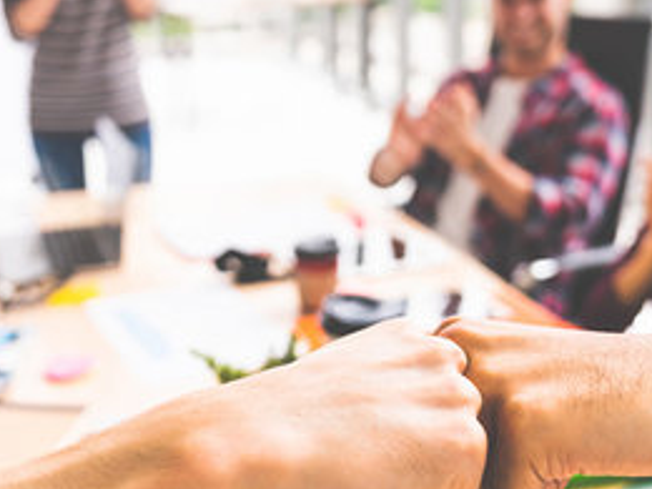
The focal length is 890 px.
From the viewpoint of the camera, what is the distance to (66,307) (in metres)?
1.59

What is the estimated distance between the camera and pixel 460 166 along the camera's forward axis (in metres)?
2.14

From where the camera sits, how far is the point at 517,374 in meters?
0.77

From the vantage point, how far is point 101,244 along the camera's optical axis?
1.86 meters

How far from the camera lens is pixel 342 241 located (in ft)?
6.12

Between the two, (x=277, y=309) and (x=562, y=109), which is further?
(x=562, y=109)

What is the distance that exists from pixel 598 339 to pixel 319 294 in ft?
2.50

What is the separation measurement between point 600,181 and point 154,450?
1.76 meters

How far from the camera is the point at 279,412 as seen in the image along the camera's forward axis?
0.67 meters

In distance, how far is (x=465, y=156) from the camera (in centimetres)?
208

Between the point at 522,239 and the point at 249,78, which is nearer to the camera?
the point at 522,239

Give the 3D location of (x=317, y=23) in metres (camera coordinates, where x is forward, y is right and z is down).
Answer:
(8.08, -0.09, -2.00)

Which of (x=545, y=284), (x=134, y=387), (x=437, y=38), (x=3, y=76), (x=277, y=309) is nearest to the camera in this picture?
(x=134, y=387)

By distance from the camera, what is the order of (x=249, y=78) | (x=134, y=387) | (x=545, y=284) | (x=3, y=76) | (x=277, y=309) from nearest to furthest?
(x=134, y=387) → (x=277, y=309) → (x=545, y=284) → (x=3, y=76) → (x=249, y=78)

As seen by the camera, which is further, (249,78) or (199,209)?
(249,78)

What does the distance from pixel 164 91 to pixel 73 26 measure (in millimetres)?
4752

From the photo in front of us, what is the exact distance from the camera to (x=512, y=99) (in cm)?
233

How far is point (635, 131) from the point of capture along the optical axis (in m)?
2.33

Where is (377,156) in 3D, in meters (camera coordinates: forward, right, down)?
(2.33, 0.13, -0.23)

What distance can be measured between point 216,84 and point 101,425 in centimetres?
679

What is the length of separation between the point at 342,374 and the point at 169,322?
32.8 inches

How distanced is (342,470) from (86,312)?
985 mm

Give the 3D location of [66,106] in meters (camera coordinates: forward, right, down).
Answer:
(2.67, -0.80, -0.42)
